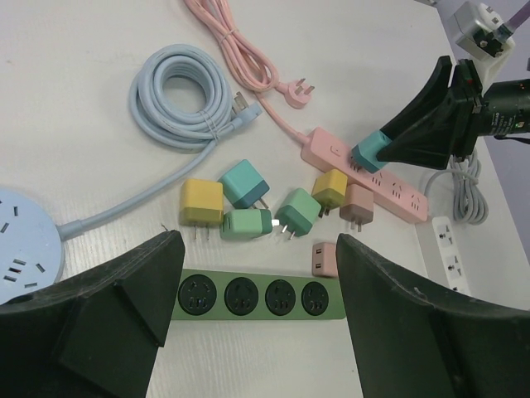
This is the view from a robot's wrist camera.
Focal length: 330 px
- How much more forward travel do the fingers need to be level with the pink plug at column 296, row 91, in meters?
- About 0.316 meters along the axis.
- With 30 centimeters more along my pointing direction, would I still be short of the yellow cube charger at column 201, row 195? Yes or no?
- No.
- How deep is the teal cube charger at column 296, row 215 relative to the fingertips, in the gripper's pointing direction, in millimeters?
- Close to 146 millimeters.
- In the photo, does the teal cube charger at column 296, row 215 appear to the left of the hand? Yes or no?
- No.
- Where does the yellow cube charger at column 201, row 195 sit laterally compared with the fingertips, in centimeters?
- Should be 6.5 centimeters left.
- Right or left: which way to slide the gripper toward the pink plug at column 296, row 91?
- Going by the photo, right.
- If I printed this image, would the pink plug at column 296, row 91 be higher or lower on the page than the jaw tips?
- The pink plug at column 296, row 91 is higher in the image.
